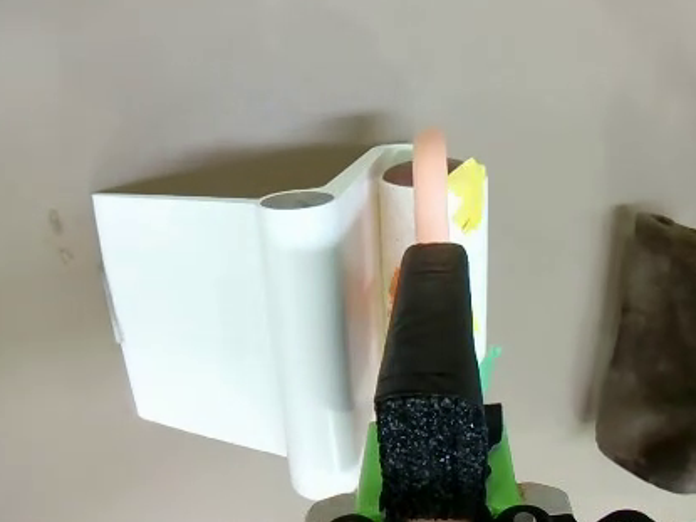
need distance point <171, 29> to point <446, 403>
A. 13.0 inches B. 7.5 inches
B
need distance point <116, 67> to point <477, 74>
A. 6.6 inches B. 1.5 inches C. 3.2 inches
A
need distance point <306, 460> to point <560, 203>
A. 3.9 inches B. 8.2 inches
B
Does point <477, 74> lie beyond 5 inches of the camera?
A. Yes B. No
A
